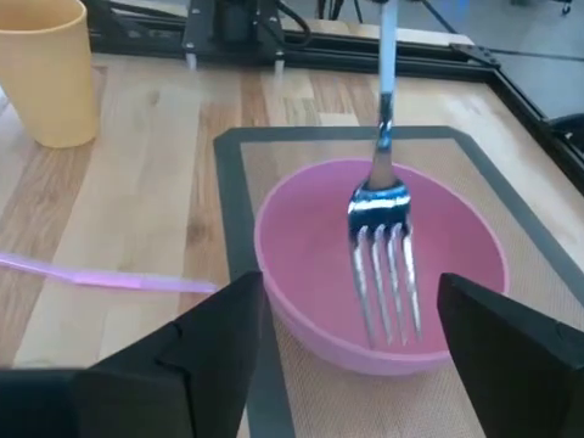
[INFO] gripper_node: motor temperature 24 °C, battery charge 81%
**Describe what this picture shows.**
A fork is upright over a pink bowl on a bordered mat, with a yellow cup and a pinkish-purple stick-like item nearby on a wooden table and dark gripper fingers in the foreground.

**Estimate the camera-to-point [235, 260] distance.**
0.296m

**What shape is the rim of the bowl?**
The rim of the bowl is round.

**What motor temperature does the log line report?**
24 °C

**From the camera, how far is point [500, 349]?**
0.074m

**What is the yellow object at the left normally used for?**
Holding drinks

